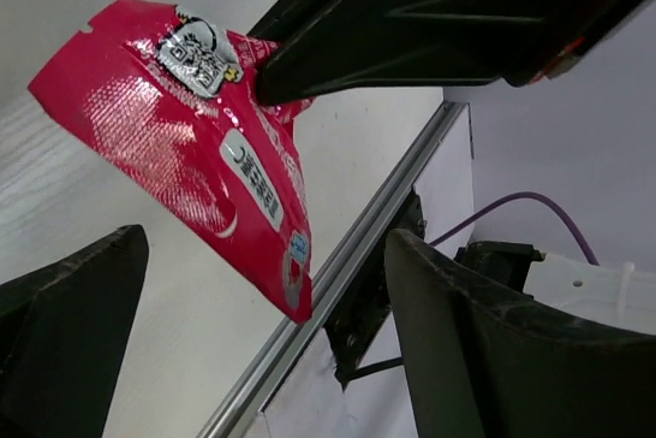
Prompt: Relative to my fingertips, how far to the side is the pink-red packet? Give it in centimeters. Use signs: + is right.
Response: -2.0

